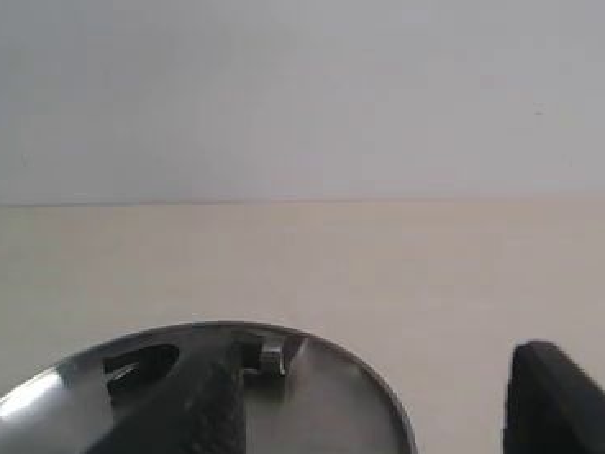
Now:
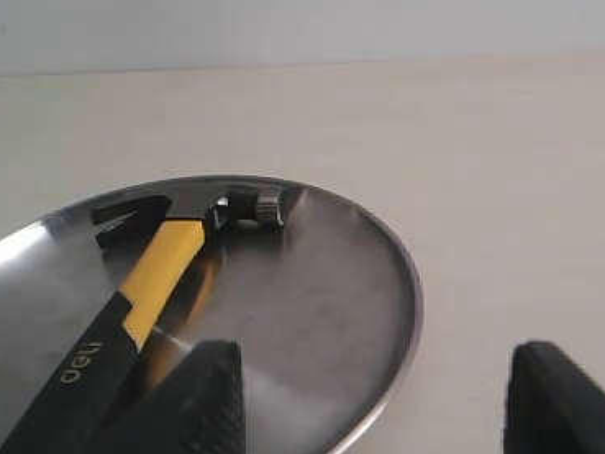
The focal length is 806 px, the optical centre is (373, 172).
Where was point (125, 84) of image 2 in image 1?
[134, 219]
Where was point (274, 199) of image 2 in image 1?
[278, 348]
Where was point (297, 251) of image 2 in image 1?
[298, 404]
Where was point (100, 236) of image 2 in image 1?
[111, 384]
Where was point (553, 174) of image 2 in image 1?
[541, 326]
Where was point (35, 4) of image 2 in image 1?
[53, 143]
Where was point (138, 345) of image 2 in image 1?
out of view
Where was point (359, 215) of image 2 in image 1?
[358, 368]
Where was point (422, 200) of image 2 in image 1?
[417, 351]
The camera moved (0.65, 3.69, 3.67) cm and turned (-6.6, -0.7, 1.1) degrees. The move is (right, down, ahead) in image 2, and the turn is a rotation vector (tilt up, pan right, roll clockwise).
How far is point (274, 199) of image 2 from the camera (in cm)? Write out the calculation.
Same point in image 1: (278, 348)
Lens distortion: small
Corrected for the turn = (278, 348) rotated by (6.6, 0.7, -1.1) degrees = (292, 254)
Shift in y = 254 − 199 = 55 px
Pixels from centre = 254 − 172 = 82 px
Depth = (focal length × move down − pixels from centre × move ahead) ÷ shift = (806 × 3.69 − 82 × 3.67) ÷ 55 = (2974.14 − 300.94) ÷ 55 = 2673.2 ÷ 55 = 48.6 cm
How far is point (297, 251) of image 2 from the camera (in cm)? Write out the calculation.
Same point in image 1: (298, 404)
Lens distortion: small
Corrected for the turn = (298, 404) rotated by (6.6, 0.7, -1.1) degrees = (313, 307)
Shift in y = 307 − 251 = 56 px
Pixels from centre = 307 − 172 = 135 px
Depth = (focal length × move down − pixels from centre × move ahead) ÷ shift = (806 × 3.69 − 135 × 3.67) ÷ 56 = (2974.14 − 495.45) ÷ 56 = 2478.69 ÷ 56 = 44.3 cm
